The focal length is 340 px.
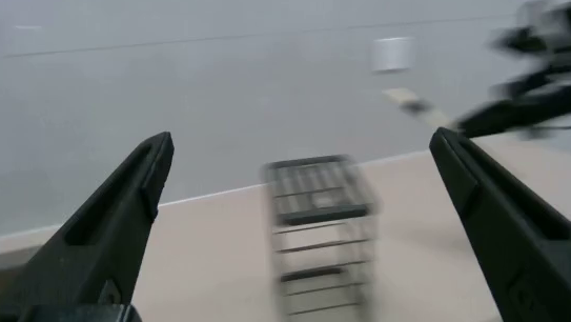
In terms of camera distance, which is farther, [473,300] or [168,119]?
[168,119]

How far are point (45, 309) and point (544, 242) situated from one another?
104 millimetres

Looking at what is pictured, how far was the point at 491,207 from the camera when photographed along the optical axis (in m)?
0.094

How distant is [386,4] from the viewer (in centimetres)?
84.7

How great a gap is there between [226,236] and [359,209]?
37.4 cm

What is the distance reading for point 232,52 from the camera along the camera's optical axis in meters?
0.807

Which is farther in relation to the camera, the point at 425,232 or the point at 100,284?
the point at 425,232

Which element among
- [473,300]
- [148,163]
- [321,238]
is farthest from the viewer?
[321,238]

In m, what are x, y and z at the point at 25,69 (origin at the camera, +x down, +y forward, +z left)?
(-0.180, 0.662, 0.513)

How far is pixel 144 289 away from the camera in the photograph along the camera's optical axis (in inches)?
21.38

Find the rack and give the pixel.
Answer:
[318, 221]

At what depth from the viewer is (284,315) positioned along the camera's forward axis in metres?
0.479

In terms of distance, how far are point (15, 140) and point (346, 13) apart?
2.642 ft

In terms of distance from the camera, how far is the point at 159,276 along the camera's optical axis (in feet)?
1.883

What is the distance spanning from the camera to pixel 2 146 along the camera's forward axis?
2.227 feet

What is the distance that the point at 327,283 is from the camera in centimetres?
53.8

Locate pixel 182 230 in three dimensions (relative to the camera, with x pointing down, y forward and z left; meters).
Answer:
(0.147, 0.714, 0.217)

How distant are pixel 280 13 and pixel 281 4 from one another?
0.019 m
